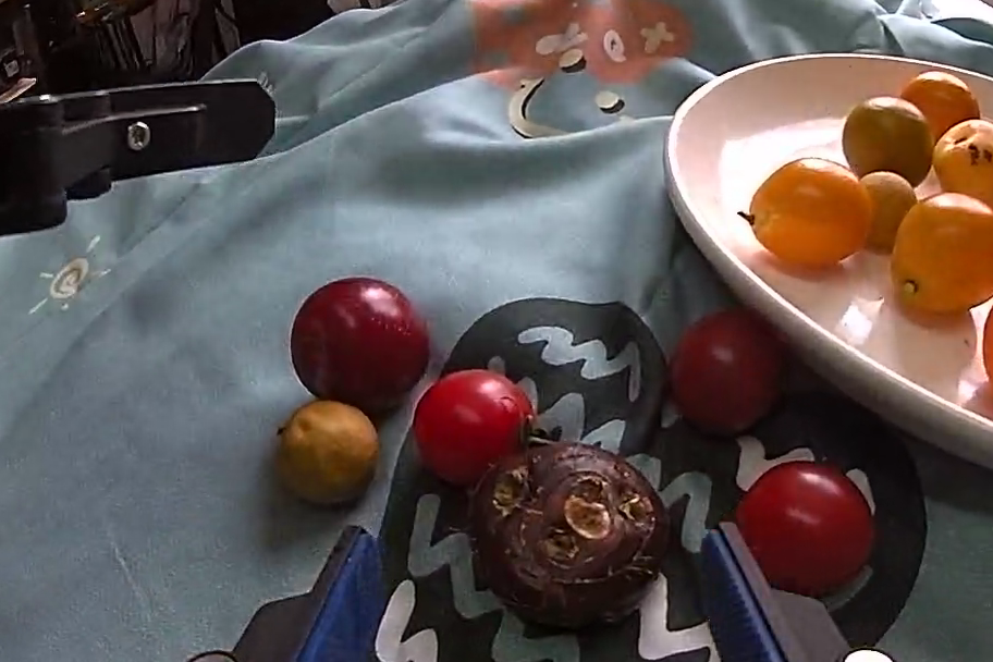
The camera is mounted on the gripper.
If a detector's box slid from the dark red plum at (360, 342) onto the dark brown knobbly fruit at (571, 536) by mistake, did it slide right or left?
A. left
B. right
Answer: B.
Scanning the photo bottom row first and moving up, which gets encountered later, the dark red plum at (360, 342) or the small yellow-brown fruit at (328, 451)?
A. the small yellow-brown fruit
B. the dark red plum
Answer: B.
Suppose a pointer is wrongly resting on the dark red plum at (360, 342) instead of the dark brown knobbly fruit at (571, 536). To fix it, should it slide left or right in the picture?
A. right
B. left
Answer: A.
With the camera held level facing south, which way from centre lies the small yellow-brown fruit at (328, 451), west or east?
A. west
B. east
Answer: B.
Suppose the photo is turned upside down. Does the small yellow-brown fruit at (328, 451) end up nearer the top than the dark red plum at (360, 342)?
A. no
B. yes
Answer: B.
